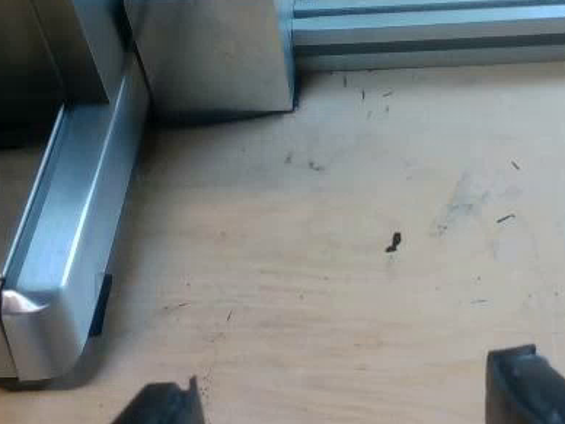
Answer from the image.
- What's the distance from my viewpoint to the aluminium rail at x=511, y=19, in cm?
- around 48.6 centimetres
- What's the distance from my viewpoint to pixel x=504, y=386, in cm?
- around 11.1 centimetres
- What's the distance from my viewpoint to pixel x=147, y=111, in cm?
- around 49.2 centimetres
